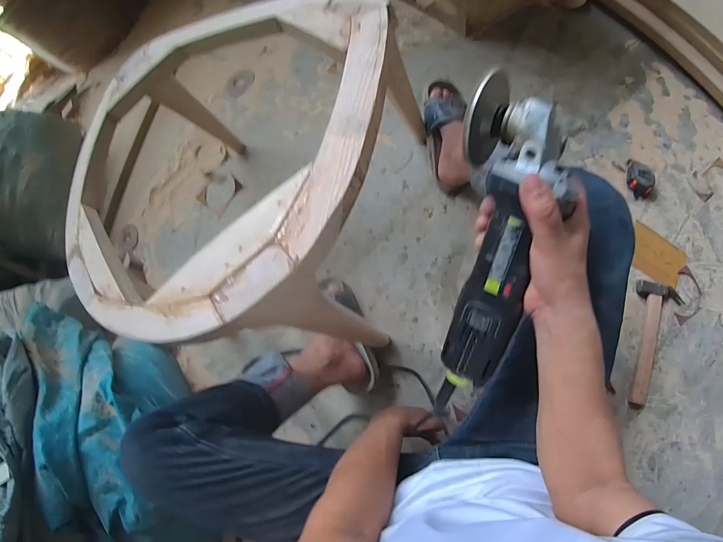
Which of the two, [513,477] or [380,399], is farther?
[380,399]

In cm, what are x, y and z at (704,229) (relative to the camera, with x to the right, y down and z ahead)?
(79.0, -11.9, 63.8)

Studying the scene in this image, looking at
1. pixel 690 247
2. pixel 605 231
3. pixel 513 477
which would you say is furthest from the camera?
pixel 690 247

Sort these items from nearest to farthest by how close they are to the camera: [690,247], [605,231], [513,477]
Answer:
[605,231], [513,477], [690,247]

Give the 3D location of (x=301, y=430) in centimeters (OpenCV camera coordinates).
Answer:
(-13.9, 34.3, 79.2)

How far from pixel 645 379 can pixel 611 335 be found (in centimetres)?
41.5

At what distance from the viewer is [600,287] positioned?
0.34 meters

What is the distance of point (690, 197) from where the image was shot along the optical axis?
0.66 metres

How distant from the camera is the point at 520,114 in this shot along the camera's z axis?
26.9 centimetres

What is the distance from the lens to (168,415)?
0.39m

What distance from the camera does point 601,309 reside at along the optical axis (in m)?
0.34

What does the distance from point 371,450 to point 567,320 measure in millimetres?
268

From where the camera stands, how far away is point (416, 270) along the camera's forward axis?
0.80m

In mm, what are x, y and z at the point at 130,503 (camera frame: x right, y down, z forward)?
(-450, 410, 529)

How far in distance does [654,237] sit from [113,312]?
100.8 cm

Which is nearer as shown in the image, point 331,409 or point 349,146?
point 349,146

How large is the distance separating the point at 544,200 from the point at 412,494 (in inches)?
13.45

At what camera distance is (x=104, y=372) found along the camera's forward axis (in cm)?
60.2

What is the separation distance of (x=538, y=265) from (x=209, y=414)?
15.78 inches

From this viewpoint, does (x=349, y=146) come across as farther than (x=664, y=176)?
No

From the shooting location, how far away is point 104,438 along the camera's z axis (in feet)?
1.83

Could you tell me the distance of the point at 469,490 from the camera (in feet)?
1.19

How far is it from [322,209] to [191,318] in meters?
0.18
